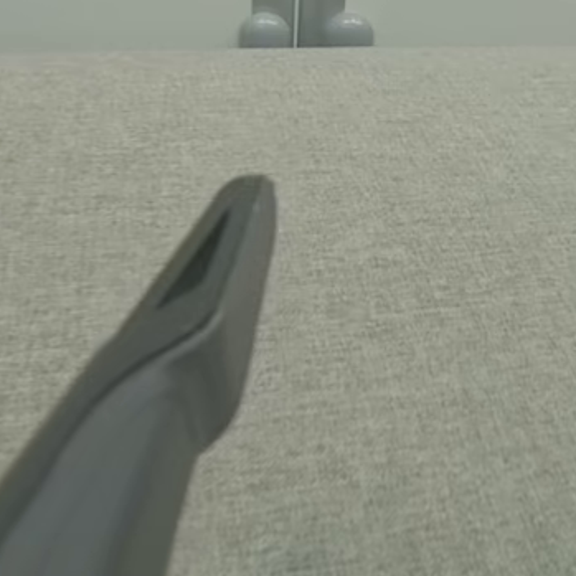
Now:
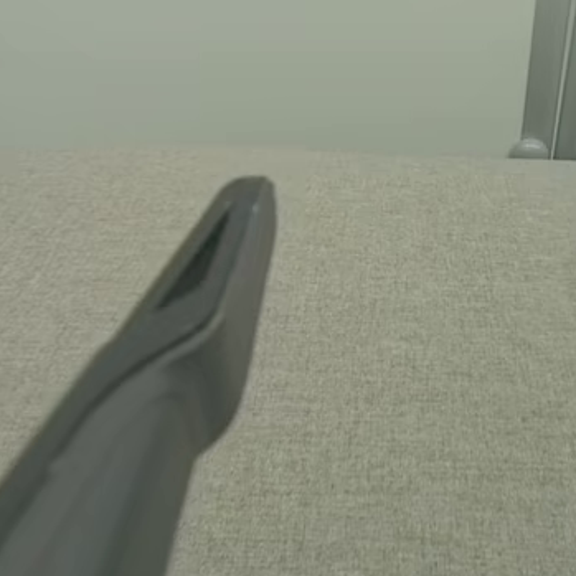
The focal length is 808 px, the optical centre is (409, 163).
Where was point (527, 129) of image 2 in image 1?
[259, 0]
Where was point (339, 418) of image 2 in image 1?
out of view
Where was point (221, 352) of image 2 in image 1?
on the gripper
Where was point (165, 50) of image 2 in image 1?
out of view
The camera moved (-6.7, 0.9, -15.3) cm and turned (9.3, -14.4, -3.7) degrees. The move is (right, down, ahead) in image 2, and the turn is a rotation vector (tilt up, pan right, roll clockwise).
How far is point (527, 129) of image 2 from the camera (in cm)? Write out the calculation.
Same point in image 1: (259, 0)
Lens distortion: small
Corrected for the turn = (259, 0) rotated by (-9.3, 14.4, 3.7) degrees = (471, 133)
Parallax in x = 471 - 527 = -56 px
Pixels from centre = 471 - 409 = 62 px
Depth = (focal length * move right - pixels from centre * move ahead) / parallax = (808 * (-6.7) - 62 * (-15.3)) / (-56) = (-5413.6 - (-948.6)) / (-56) = -4465 / (-56) = 79.7 cm
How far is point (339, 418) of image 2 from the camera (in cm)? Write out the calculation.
Same point in image 1: out of view, so can't triangulate
Depth ~ 28.0 cm
